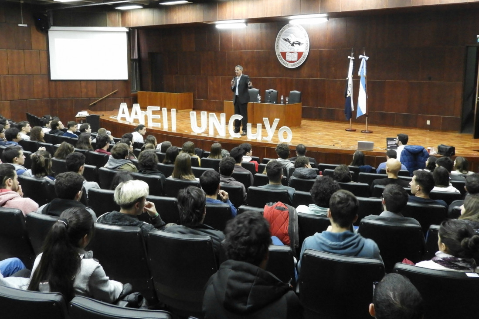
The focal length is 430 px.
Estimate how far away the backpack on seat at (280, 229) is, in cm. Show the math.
Edges: (279, 201), (285, 245)
Actual size ≈ 30.3 cm
Apparent size = √((285 - 279)² + (245 - 201)²) = 44 px
Distance from the camera = focal length · actual size / apparent size = 430 · 30.3 / 44 = 296.1 cm
